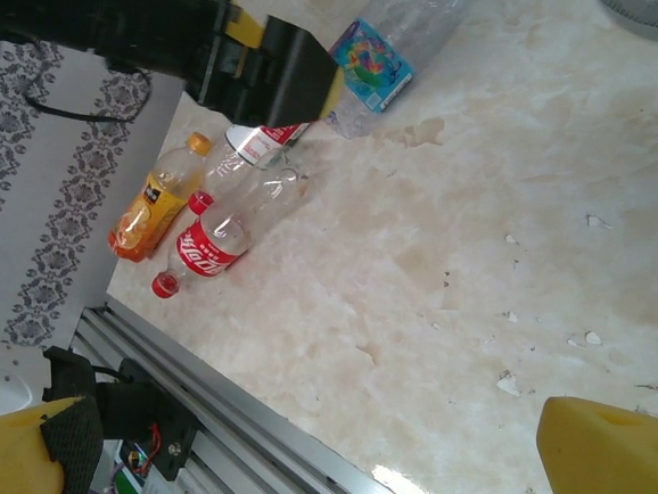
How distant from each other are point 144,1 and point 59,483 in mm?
234

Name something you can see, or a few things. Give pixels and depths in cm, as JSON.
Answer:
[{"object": "orange juice bottle", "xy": [158, 205], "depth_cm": 58.9}]

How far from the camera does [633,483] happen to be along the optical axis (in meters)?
0.07

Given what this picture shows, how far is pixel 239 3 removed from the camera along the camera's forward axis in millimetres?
714

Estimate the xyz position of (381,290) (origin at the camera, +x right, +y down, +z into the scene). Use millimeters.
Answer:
(43, 36, 370)

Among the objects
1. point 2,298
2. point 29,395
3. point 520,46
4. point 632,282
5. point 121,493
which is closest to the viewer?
point 632,282

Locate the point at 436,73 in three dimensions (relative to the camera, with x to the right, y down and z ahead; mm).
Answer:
(96, -154, 401)

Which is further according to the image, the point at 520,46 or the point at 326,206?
the point at 326,206

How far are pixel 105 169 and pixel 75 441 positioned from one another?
0.76 metres

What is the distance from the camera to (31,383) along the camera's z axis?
15.93 inches

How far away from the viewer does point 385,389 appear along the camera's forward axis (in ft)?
1.12

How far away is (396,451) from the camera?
320 mm

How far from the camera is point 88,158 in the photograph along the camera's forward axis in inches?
28.61

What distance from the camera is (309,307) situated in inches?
16.41

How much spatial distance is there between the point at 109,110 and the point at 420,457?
71.5 cm

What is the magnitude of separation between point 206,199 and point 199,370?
19.8 centimetres

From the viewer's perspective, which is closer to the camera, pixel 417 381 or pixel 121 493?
pixel 417 381

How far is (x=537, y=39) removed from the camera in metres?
0.34
